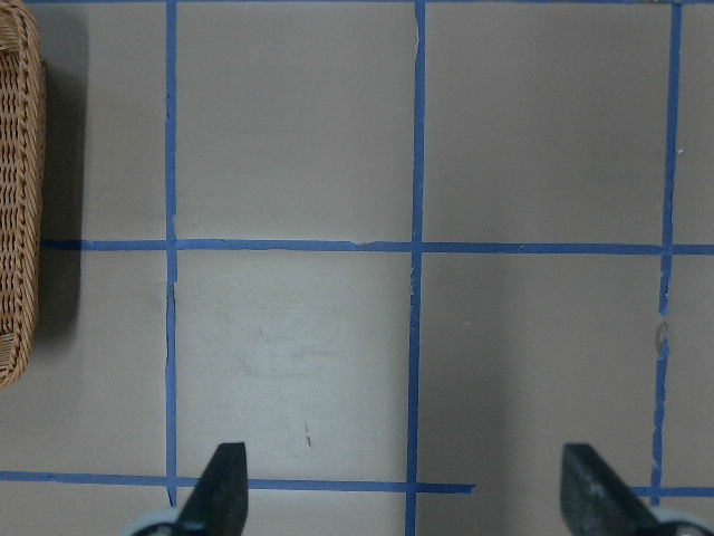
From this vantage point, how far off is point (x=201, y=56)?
approx. 49.9 cm
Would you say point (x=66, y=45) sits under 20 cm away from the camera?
no
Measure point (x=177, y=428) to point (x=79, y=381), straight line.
approx. 10.8 cm
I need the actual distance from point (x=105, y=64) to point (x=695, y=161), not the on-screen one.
approx. 57.6 cm
